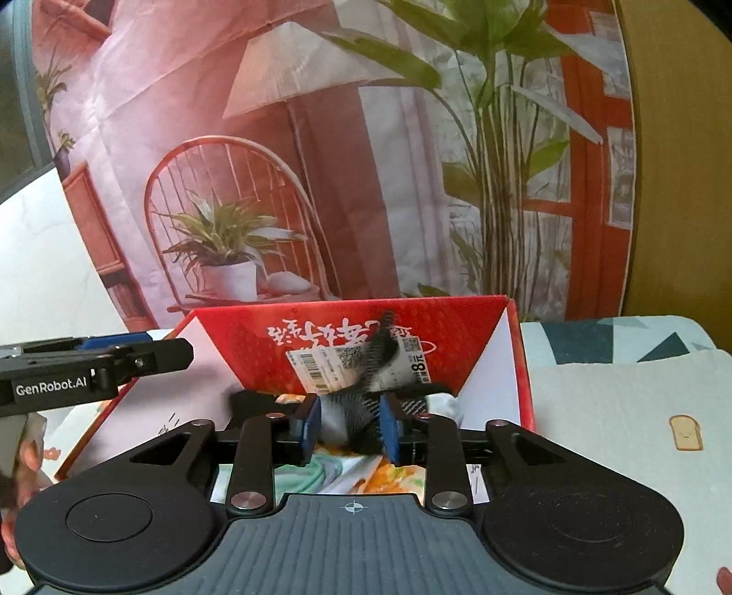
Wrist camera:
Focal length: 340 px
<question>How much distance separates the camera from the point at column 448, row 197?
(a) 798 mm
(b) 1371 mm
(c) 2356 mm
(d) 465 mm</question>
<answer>(d) 465 mm</answer>
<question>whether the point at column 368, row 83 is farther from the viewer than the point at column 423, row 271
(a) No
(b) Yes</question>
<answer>(a) No</answer>
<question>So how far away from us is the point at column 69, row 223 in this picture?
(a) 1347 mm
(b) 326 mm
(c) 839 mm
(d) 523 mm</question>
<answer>(c) 839 mm</answer>
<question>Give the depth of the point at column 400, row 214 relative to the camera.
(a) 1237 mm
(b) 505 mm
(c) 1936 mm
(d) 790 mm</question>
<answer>(b) 505 mm</answer>
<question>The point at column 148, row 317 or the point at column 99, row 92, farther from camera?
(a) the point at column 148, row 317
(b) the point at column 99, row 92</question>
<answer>(a) the point at column 148, row 317</answer>
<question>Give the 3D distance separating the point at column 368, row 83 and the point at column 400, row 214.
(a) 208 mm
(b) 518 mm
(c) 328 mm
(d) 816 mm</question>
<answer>(a) 208 mm</answer>
